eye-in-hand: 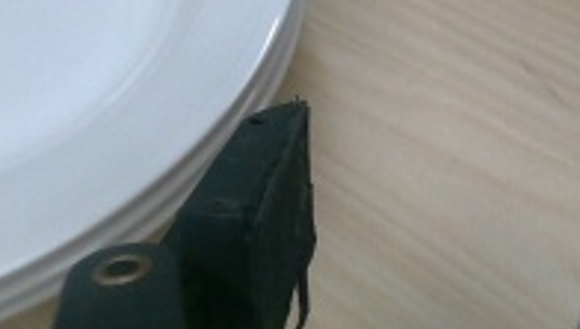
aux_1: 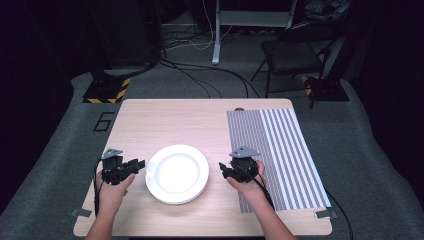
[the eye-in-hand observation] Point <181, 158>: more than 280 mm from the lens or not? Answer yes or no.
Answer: no
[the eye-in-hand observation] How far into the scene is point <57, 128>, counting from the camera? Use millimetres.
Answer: approx. 200 mm
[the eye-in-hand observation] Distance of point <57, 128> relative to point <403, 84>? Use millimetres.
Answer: approx. 107 mm
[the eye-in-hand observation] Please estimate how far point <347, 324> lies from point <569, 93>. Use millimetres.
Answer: approx. 106 mm
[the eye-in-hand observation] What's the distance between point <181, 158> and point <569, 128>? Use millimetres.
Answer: approx. 123 mm
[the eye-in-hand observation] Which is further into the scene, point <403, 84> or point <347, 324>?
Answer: point <403, 84>
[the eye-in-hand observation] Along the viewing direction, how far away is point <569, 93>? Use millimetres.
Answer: approx. 204 mm
